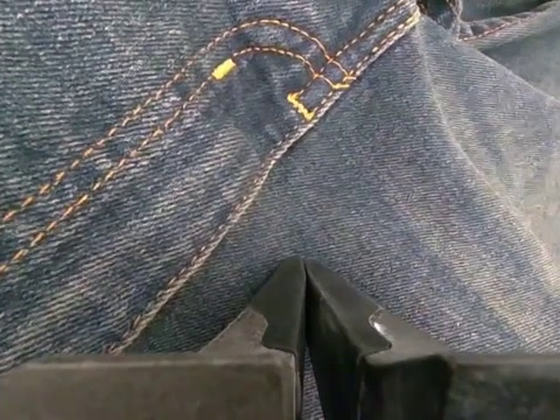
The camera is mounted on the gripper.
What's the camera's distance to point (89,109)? 0.086 meters.
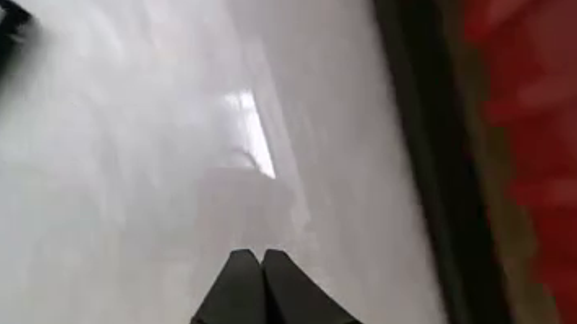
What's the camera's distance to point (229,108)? 0.237 meters.
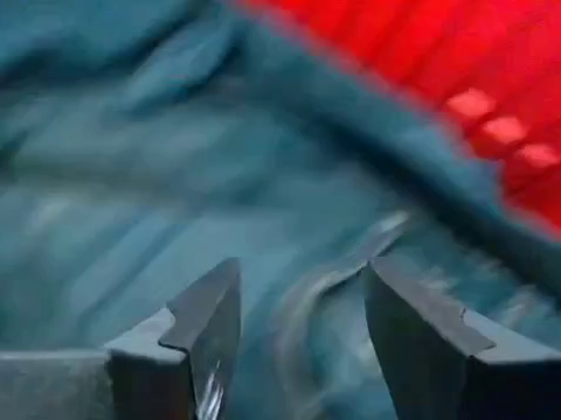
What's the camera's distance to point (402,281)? 0.089 meters.
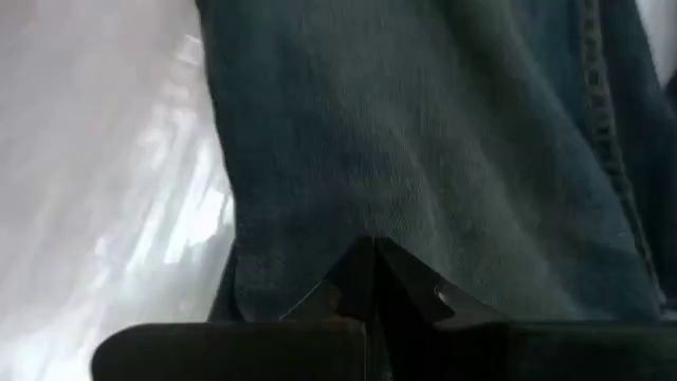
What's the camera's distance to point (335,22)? 0.146 meters.
